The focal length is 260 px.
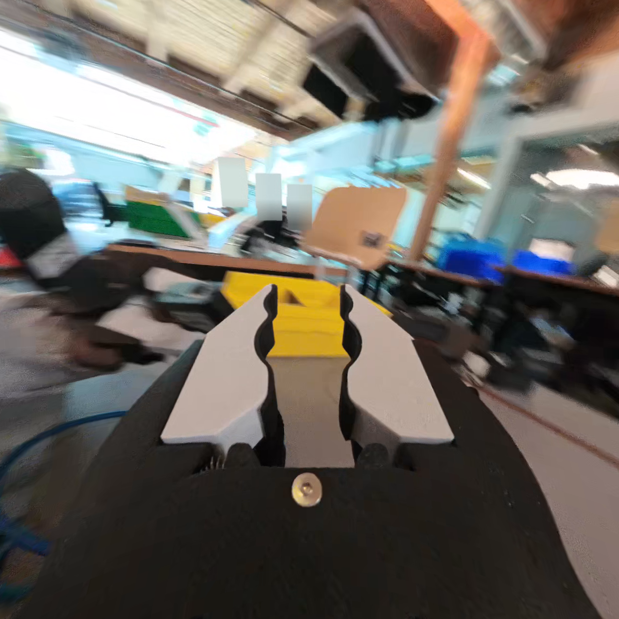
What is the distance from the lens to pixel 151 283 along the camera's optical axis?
0.229 m

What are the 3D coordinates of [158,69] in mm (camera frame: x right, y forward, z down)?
(-2718, 4664, -4305)

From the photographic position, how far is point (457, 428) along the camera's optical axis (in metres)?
0.064

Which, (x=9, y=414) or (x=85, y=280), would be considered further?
(x=9, y=414)

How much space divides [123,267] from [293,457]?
243 millimetres

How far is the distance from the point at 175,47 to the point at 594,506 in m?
6.750

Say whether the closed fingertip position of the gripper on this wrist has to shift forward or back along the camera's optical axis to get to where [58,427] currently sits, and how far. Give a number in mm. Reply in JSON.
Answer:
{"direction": "forward", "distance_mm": 92}

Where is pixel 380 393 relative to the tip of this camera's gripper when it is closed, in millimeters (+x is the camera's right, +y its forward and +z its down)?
(20, -80, 37)

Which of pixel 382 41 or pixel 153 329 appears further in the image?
pixel 382 41

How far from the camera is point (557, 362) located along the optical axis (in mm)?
446

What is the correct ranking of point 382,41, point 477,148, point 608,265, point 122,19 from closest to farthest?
1. point 382,41
2. point 608,265
3. point 477,148
4. point 122,19

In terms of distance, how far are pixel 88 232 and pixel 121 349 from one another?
804 millimetres

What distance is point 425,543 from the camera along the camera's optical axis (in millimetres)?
43

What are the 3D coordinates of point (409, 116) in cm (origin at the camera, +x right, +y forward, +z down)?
(78.9, 205.2, -152.7)

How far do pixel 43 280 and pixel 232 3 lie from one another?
5079 mm

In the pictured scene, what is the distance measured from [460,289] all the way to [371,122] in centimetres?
129.8

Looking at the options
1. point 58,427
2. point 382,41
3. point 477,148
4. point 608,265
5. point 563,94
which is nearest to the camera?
point 58,427

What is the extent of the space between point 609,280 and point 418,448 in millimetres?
2153

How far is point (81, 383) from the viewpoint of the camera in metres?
0.312

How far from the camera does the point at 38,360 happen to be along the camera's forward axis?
0.250m

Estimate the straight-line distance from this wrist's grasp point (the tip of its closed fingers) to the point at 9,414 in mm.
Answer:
326

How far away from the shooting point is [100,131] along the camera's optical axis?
182.17 inches

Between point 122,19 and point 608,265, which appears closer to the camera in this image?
point 608,265

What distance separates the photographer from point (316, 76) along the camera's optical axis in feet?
2.580

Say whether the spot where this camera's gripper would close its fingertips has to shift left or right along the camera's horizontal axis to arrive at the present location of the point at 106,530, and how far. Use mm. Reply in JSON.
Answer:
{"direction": "left", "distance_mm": 37}

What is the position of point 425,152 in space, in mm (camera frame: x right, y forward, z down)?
(1912, 4297, -2600)

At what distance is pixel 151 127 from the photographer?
497.6cm
